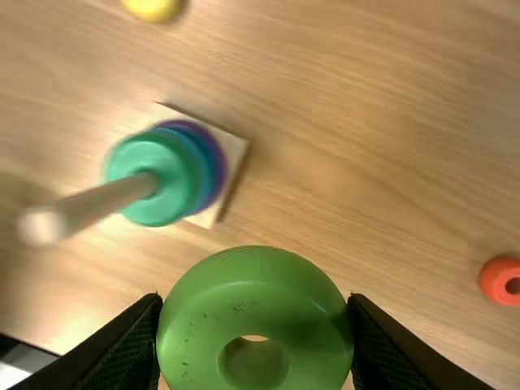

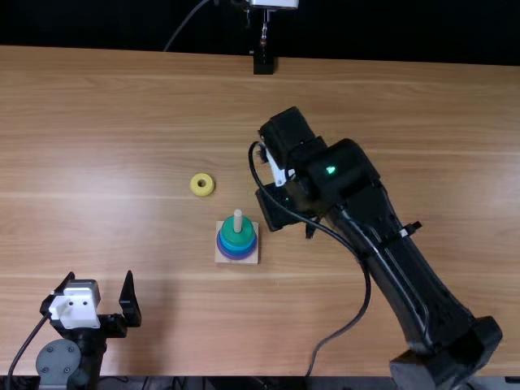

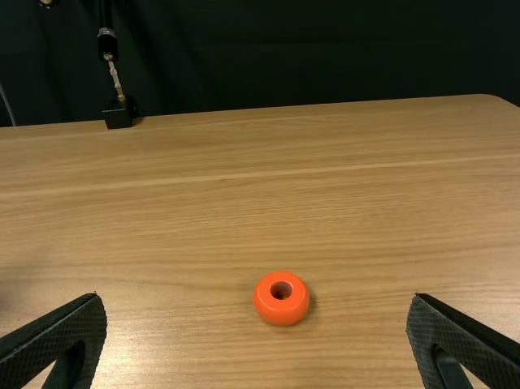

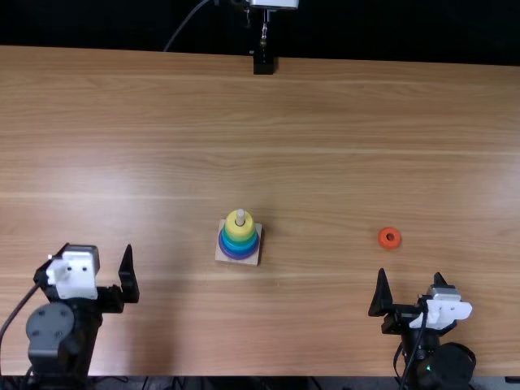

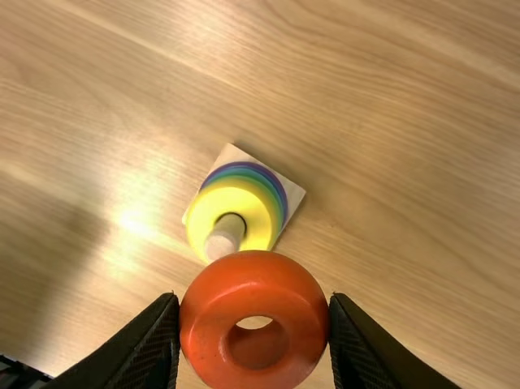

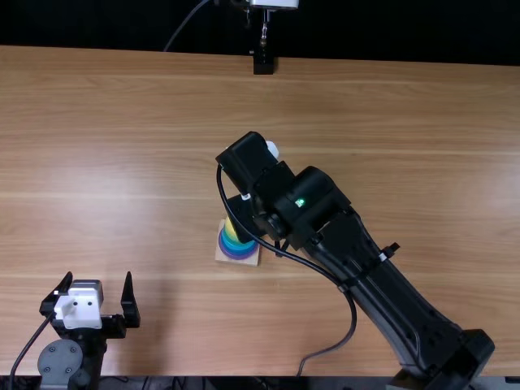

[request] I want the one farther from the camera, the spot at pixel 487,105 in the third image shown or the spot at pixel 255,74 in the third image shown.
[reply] the spot at pixel 255,74 in the third image shown
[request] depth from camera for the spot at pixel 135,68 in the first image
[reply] 268 millimetres
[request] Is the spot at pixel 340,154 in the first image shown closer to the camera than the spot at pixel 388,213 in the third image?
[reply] yes
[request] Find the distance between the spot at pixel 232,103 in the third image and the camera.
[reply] 716 millimetres
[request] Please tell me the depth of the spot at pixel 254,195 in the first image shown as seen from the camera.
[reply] 288 millimetres
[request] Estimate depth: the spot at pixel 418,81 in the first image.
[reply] 260 millimetres
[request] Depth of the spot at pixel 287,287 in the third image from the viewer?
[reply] 251 millimetres
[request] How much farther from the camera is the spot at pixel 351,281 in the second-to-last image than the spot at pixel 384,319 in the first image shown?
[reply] 233 millimetres
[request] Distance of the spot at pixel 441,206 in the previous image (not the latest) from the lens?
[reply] 299 millimetres
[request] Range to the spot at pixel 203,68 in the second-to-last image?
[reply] 293 millimetres
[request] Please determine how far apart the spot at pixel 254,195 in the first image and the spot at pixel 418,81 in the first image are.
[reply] 169 millimetres
